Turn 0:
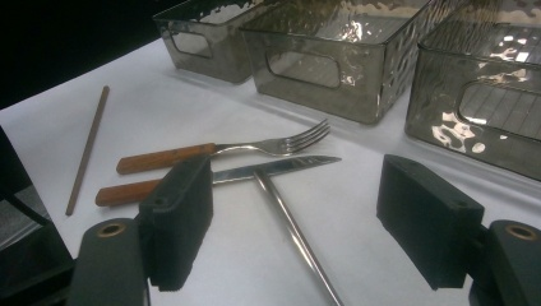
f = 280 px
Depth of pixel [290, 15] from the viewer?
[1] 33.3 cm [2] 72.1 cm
[1] 33.3 cm
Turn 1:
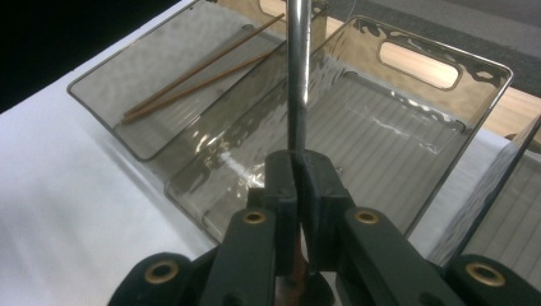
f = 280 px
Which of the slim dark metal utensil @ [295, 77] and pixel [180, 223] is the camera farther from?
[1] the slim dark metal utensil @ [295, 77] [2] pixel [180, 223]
[2] pixel [180, 223]
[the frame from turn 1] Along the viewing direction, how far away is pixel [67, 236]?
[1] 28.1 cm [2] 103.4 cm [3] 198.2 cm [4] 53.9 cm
[1] 28.1 cm
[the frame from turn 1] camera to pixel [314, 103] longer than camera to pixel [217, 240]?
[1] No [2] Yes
[2] Yes
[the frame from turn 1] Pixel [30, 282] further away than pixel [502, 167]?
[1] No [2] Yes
[2] Yes
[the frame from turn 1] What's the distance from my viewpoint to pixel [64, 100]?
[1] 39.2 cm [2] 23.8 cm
[1] 39.2 cm
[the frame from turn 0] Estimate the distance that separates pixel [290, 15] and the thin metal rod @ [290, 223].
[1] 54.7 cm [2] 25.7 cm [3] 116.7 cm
[2] 25.7 cm
